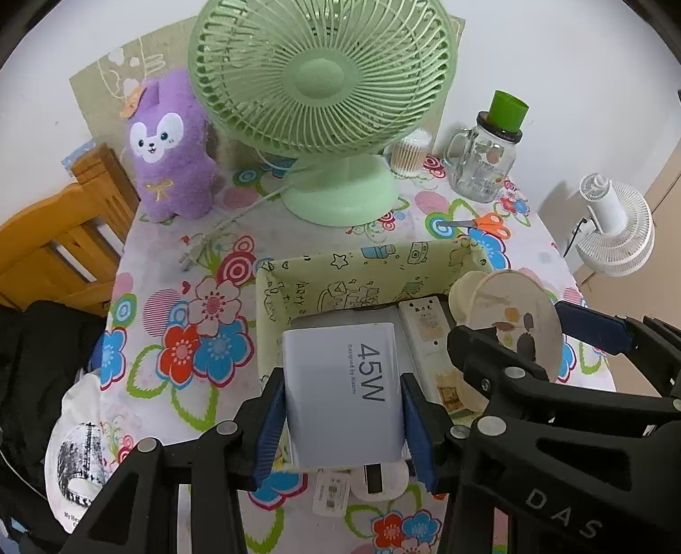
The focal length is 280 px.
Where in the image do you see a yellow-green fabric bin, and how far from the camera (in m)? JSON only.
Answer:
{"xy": [361, 269], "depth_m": 0.228}

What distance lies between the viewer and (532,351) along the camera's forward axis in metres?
0.115

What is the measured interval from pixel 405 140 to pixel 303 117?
23.5 centimetres

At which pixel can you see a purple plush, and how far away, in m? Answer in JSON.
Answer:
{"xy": [167, 147], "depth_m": 0.282}

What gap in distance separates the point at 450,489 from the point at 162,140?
0.416 m

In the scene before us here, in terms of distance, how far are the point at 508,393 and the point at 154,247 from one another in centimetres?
43.7

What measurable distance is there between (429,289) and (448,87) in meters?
0.199

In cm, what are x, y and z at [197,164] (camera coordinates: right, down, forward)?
(-19.4, -15.8, 32.2)

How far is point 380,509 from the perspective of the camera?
187 mm

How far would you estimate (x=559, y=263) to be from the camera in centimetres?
35.4

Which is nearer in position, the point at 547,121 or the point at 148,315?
the point at 148,315

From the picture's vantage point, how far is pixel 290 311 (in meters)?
0.260

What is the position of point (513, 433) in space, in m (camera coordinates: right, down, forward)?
(0.042, 0.036, 0.049)

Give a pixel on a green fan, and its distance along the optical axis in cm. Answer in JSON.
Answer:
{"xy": [321, 70], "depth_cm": 15.5}

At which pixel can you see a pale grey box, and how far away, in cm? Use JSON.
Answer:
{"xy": [343, 391], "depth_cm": 9.7}

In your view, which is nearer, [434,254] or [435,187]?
[434,254]

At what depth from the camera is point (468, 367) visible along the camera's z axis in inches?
3.64

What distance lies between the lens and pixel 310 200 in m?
0.367

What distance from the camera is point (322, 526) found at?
177 mm

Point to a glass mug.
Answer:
(488, 165)

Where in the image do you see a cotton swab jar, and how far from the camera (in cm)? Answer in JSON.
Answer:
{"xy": [409, 152], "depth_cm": 39.2}

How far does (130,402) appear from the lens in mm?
226

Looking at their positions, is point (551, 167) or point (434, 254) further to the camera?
point (551, 167)
